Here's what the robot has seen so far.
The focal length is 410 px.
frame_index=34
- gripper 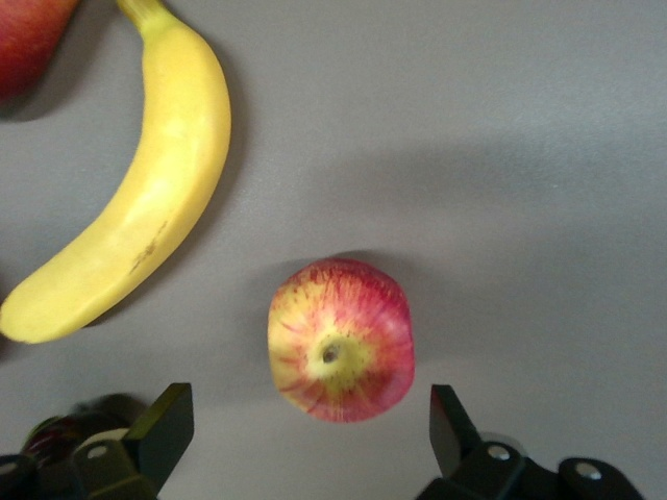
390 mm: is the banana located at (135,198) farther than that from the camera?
no
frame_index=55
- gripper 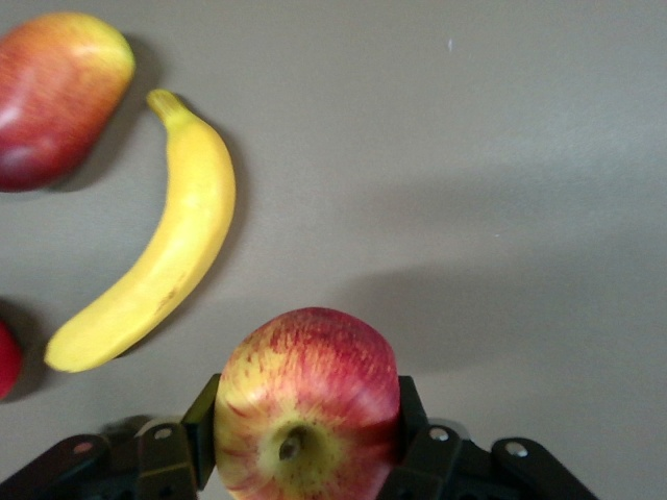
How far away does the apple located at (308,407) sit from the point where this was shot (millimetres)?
122 mm
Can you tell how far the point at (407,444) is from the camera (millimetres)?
125 mm
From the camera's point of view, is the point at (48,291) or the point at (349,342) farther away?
the point at (48,291)
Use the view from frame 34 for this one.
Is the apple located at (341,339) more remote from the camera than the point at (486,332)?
no
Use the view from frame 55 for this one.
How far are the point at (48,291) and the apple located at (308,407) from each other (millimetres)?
249 mm
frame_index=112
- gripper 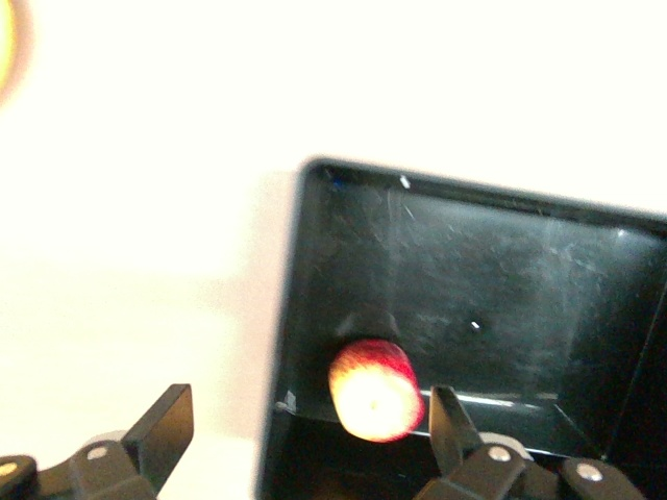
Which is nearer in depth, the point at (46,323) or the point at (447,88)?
the point at (447,88)
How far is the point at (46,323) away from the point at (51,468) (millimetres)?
315 mm
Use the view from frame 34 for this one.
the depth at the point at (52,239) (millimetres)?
228 mm
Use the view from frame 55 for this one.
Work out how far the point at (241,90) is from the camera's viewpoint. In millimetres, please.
260 mm
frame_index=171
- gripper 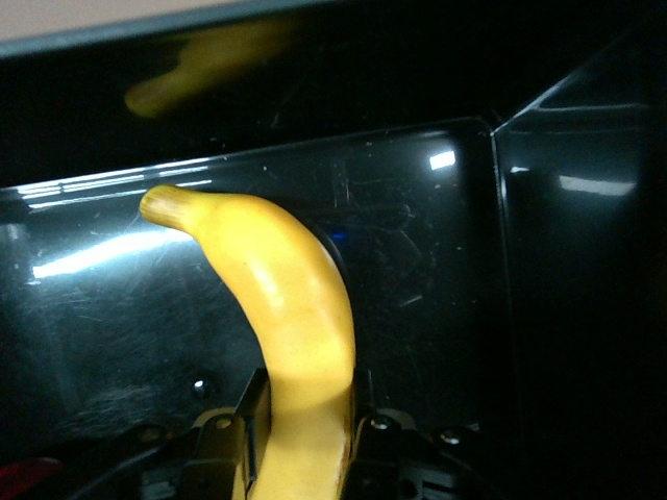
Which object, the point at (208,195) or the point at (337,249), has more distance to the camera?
the point at (337,249)
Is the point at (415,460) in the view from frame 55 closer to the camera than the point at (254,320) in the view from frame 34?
yes
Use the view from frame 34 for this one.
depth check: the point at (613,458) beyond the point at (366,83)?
yes
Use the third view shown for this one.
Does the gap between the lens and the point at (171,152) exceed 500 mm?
no
